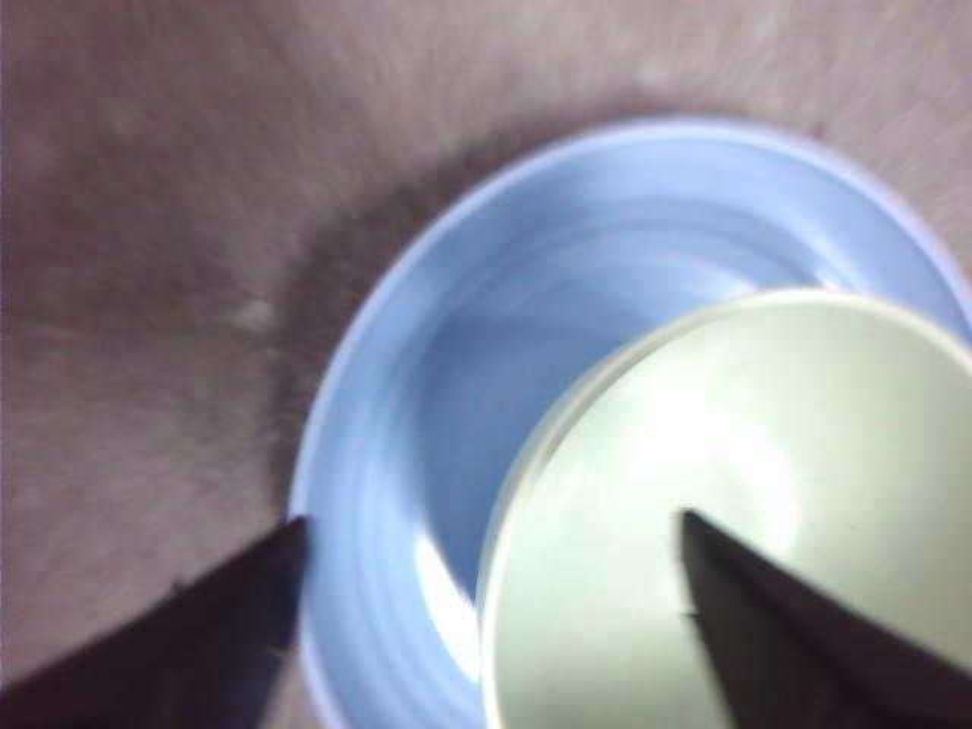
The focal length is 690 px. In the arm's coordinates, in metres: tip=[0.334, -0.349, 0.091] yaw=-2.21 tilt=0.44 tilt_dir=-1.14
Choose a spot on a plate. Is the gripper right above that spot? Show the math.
Plate: at (442, 350)
Going straight down, the gripper lands at: (492, 521)
Offset right in the picture ≈ -0.004 m
Offset up in the picture ≈ 0.036 m
Picture right, in the arm's axes = (cos(yaw), sin(yaw)) = (cos(-2.21), sin(-2.21)) = (-0.597, -0.803)
Picture up, in the arm's axes = (-sin(yaw), cos(yaw)) = (0.803, -0.597)
Move = offset right × picture right + offset up × picture up = -0.004 × (-0.597, -0.803) + 0.036 × (0.803, -0.597) = (0.031, -0.018) m
Target = tip + move = (0.334, -0.349) + (0.031, -0.018) = (0.365, -0.367) m
Distance to move = √(0.031² + (-0.018)²) = 0.036 m
Lined up (within 0.02 m)? 0.036 ≥ 0.02, so no
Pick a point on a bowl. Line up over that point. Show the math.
Bowl: at (790, 457)
Going straight down, the gripper lands at: (492, 521)
Offset right in the picture ≈ 0.095 m
Offset up in the picture ≈ 0.005 m
Picture right, in the arm's axes = (cos(yaw), sin(yaw)) = (cos(-2.21), sin(-2.21)) = (-0.597, -0.803)
Picture up, in the arm's axes = (-sin(yaw), cos(yaw)) = (0.803, -0.597)
Move = offset right × picture right + offset up × picture up = 0.095 × (-0.597, -0.803) + 0.005 × (0.803, -0.597) = (-0.053, -0.079) m
Target = tip + move = (0.334, -0.349) + (-0.053, -0.079) = (0.281, -0.428) m
Distance to move = √((-0.053)² + (-0.079)²) = 0.095 m
Lined up already (within 0.02 m)? 0.095 ≥ 0.02, so no
